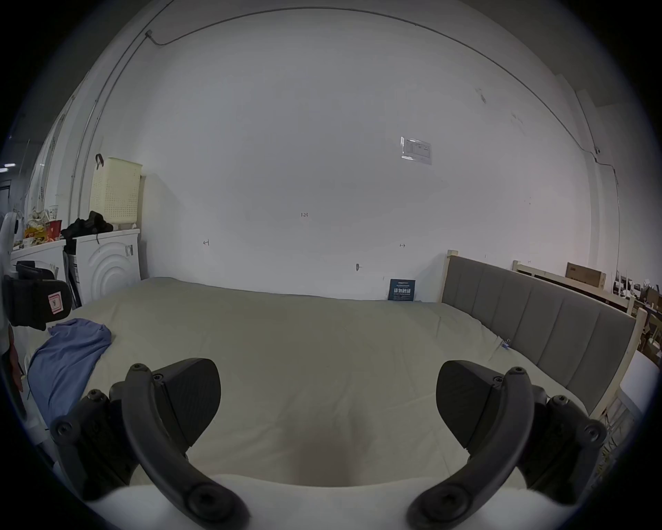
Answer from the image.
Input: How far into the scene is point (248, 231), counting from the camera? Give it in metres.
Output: 1.104m
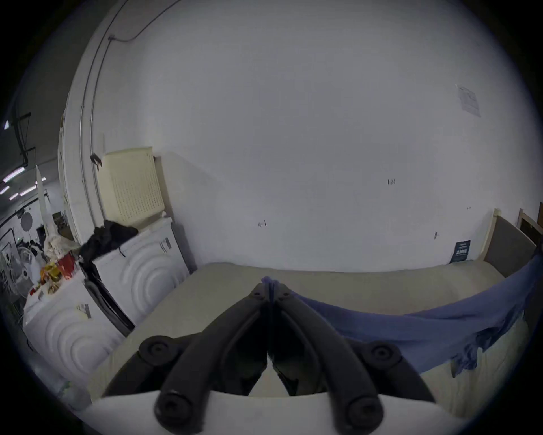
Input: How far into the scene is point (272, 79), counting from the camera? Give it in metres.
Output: 0.560m
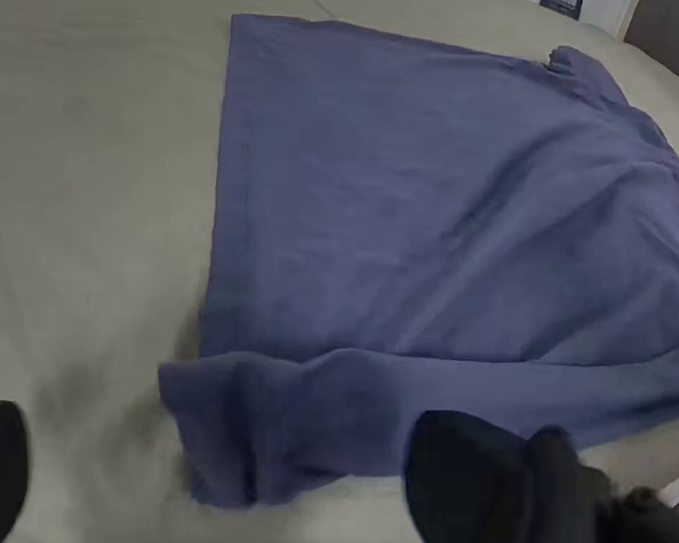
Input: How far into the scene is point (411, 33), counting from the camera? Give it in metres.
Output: 0.453m
